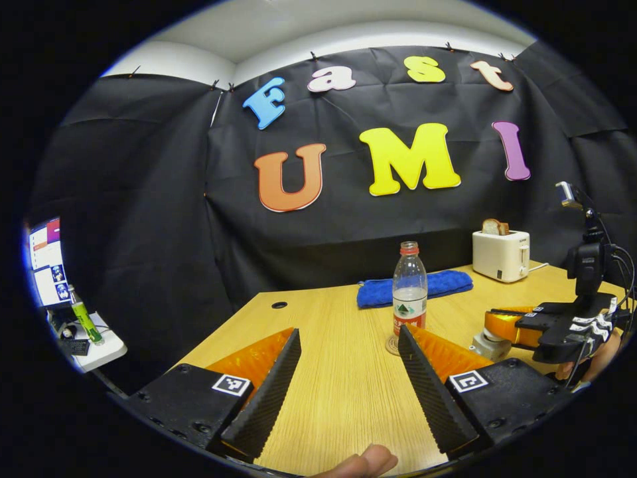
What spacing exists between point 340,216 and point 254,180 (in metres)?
0.391

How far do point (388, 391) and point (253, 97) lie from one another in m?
1.308

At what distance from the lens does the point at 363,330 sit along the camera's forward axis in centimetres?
41.0

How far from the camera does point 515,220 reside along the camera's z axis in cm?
56.1

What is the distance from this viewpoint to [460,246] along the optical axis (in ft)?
2.114

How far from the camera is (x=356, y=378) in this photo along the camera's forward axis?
0.257 m

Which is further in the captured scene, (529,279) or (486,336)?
(529,279)

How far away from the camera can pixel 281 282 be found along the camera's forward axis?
0.814 meters

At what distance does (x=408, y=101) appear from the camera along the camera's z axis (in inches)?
25.10

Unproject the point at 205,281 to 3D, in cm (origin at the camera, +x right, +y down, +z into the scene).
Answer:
(-46.5, 18.6, 76.2)

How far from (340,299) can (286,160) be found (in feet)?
1.983

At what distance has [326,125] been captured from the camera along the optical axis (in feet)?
2.410

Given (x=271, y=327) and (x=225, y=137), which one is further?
(x=225, y=137)

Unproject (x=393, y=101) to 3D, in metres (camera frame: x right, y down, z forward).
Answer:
(0.271, -0.637, 0.647)

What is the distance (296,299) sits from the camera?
0.682 m

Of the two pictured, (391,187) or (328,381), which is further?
(391,187)

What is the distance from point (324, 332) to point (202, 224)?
0.683 metres

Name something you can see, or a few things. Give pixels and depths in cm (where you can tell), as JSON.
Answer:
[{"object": "monitor", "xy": [46, 262]}, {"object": "round coaster", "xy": [391, 346], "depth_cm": 32.1}, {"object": "wooden table", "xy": [339, 398], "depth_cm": 21.5}, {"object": "pale teapot", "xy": [488, 345], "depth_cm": 18.0}, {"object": "clear water bottle", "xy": [409, 292]}, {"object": "white toaster", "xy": [501, 254], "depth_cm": 42.4}]
